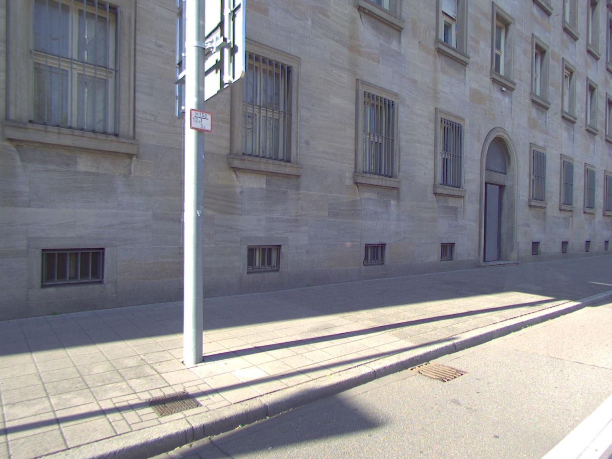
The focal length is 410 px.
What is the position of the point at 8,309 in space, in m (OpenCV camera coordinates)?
(-3.99, 1.03, 5.57)

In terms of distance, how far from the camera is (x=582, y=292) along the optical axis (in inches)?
370

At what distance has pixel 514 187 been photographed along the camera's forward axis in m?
15.3

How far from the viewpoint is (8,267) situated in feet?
18.3

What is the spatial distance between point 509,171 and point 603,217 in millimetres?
10953

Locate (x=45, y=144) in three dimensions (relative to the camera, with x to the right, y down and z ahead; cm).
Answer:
(-363, -113, 577)

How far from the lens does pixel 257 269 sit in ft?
27.2

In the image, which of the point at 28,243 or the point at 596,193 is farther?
the point at 596,193

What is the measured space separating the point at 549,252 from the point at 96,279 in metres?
17.4

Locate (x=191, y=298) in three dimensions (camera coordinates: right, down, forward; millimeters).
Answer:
(-1983, 1148, 7129)

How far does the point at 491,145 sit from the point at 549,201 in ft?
15.2

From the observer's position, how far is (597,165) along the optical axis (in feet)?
69.6

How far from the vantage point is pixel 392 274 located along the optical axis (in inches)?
420

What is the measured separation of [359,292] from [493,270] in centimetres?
635

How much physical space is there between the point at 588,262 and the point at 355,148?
1304 centimetres

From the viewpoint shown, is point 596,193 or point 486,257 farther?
point 596,193

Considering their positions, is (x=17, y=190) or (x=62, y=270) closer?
(x=17, y=190)

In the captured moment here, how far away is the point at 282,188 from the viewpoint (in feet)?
27.7

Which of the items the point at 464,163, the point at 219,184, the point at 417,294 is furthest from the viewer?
the point at 464,163

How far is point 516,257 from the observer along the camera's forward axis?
15.3 metres

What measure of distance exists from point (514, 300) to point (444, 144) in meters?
5.55

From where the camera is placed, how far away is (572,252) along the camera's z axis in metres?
19.0

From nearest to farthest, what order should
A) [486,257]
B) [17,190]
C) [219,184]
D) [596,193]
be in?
[17,190], [219,184], [486,257], [596,193]
